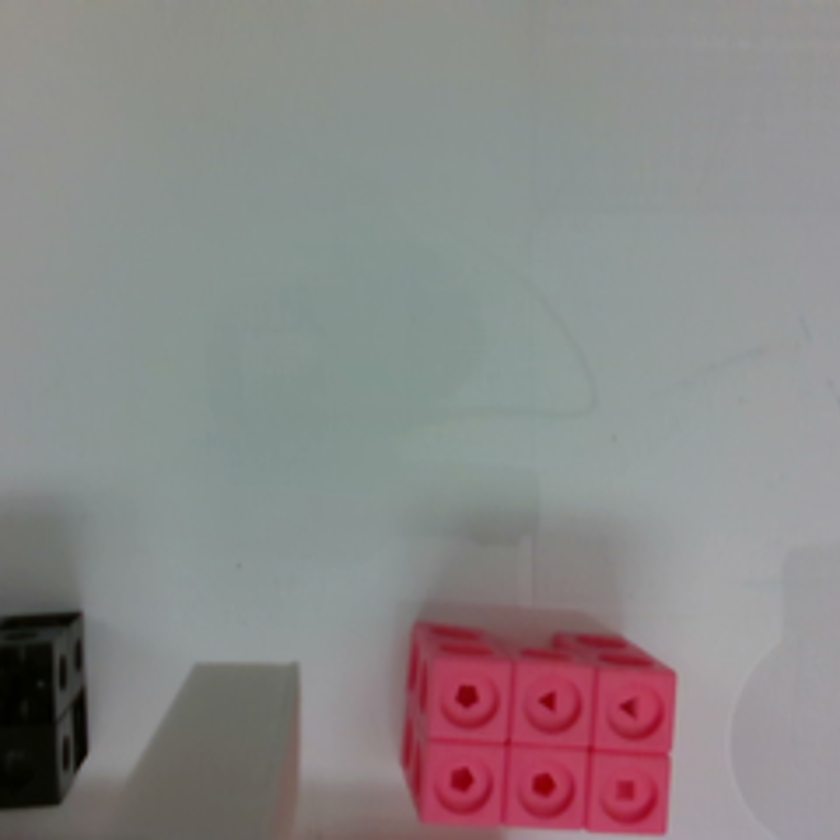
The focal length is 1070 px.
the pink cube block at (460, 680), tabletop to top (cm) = 4
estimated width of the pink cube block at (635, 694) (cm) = 2
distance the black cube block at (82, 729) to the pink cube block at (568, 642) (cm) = 13
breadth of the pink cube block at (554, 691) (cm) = 2
